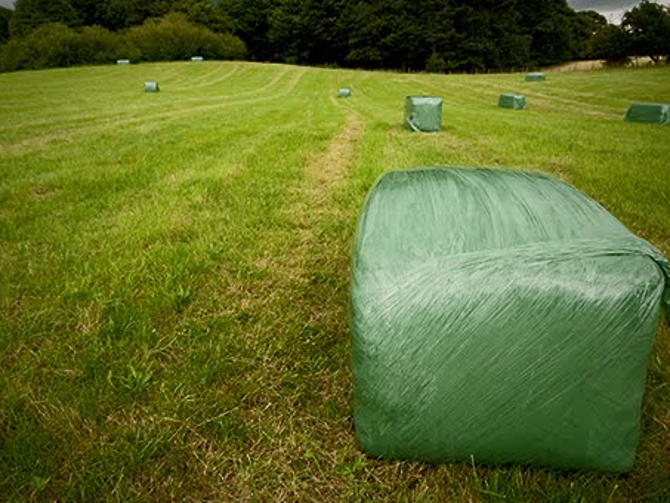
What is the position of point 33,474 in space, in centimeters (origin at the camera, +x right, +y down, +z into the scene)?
(-129, 93, 176)

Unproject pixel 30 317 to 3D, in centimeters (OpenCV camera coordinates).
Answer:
(-208, 43, 272)

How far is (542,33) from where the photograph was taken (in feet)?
191

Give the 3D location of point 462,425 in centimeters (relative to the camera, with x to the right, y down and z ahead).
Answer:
(52, 71, 175)

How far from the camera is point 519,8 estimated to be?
56276 mm

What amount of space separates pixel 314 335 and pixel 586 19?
299ft

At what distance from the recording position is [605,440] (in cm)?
172

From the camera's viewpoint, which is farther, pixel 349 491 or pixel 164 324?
pixel 164 324

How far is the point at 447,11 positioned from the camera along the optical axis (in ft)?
139

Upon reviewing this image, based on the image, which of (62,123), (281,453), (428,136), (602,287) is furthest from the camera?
(62,123)

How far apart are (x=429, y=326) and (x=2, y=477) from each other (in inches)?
74.4

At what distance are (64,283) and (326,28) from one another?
173 ft

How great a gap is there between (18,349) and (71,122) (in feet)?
37.4

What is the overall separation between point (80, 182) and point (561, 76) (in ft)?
115

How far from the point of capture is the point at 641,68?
3468cm

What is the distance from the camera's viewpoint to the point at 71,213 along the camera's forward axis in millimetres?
4509

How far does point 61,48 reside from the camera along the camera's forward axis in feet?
115

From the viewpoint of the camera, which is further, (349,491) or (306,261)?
(306,261)

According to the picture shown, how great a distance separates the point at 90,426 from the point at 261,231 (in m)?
2.39

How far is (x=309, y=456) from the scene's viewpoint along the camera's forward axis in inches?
74.4

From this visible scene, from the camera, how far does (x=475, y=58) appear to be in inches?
1705

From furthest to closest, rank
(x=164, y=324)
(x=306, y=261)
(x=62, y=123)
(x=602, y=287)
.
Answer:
(x=62, y=123) > (x=306, y=261) > (x=164, y=324) > (x=602, y=287)

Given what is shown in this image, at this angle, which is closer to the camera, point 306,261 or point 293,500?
point 293,500
